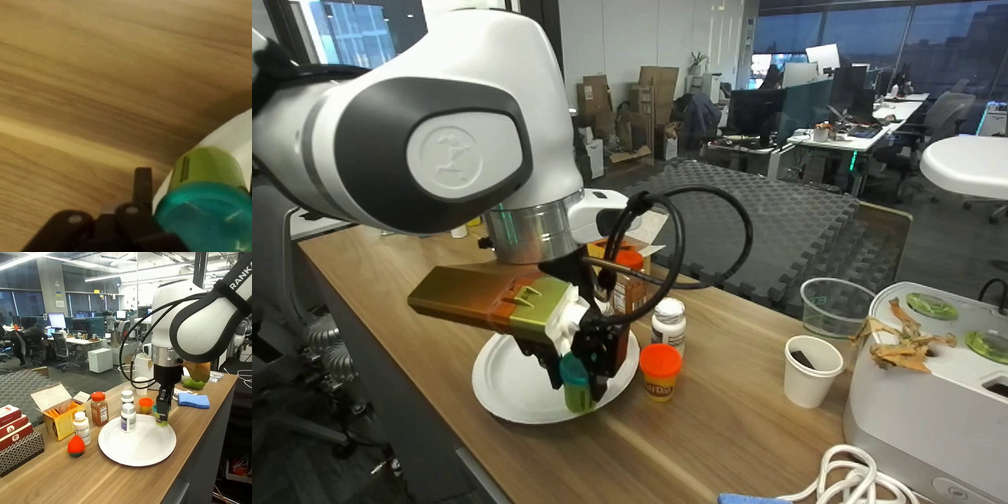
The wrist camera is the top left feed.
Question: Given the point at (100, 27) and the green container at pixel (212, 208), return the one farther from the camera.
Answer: point at (100, 27)

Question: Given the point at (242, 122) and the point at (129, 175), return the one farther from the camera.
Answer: point at (129, 175)

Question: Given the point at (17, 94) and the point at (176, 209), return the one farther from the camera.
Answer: point at (17, 94)

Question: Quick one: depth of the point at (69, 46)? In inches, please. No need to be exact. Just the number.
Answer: 8

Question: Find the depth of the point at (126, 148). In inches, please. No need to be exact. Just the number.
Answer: 9

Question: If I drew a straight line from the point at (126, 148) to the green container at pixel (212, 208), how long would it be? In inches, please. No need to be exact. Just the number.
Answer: 3

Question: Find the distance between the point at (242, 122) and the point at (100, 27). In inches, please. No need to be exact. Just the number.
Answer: 4

